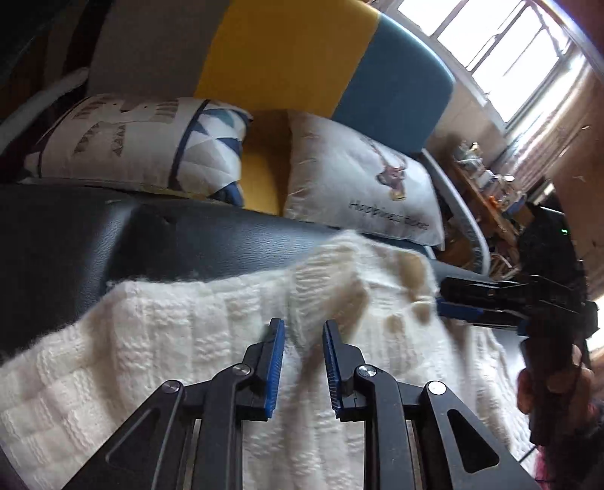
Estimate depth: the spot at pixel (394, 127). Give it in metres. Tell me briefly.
Roughly 0.606 metres.

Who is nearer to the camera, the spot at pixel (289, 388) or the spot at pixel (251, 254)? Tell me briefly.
Pretty sure it's the spot at pixel (289, 388).

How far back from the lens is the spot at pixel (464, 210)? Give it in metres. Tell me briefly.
0.562 metres, roughly.

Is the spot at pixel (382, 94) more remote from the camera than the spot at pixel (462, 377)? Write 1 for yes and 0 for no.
1

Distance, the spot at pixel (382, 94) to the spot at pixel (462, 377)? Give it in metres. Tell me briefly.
Close to 0.709 metres.

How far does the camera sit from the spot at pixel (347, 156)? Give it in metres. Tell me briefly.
It's roughly 0.483 metres from the lens.

